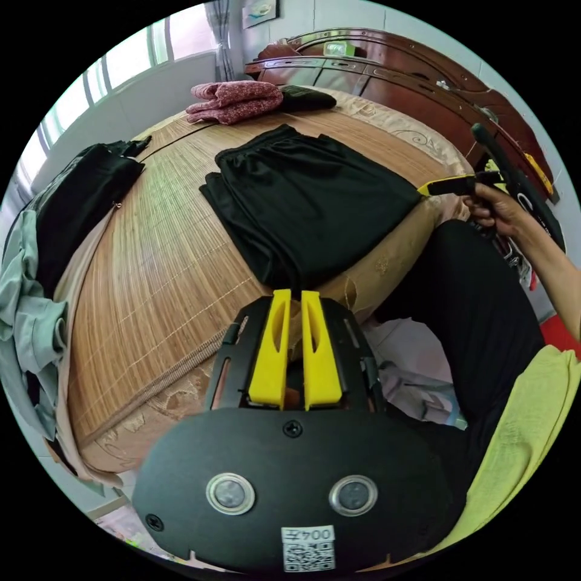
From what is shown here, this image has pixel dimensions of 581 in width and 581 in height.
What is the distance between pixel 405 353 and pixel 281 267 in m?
1.100

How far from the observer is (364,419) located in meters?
0.047

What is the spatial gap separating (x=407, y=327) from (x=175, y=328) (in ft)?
4.059

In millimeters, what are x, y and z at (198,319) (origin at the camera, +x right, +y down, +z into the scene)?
(-144, 34, 232)

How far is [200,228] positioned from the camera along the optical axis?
29.5cm

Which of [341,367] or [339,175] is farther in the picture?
[339,175]

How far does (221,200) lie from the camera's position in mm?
301

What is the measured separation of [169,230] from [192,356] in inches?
10.88

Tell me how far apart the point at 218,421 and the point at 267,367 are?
0.032m

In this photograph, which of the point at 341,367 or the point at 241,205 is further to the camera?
the point at 241,205

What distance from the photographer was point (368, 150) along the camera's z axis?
43.6cm

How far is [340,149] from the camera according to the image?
0.368 metres

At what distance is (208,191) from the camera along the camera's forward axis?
321 mm

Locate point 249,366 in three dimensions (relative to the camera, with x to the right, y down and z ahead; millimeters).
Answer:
(-20, 31, 71)

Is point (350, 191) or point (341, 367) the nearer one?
point (341, 367)

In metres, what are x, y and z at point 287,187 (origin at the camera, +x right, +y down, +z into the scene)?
(-0.014, -0.219, 0.304)

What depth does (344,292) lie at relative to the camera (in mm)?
273

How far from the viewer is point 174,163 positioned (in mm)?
422

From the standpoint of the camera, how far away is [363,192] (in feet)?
0.991

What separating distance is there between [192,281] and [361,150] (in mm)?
645

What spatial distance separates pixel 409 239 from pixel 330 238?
0.205 m
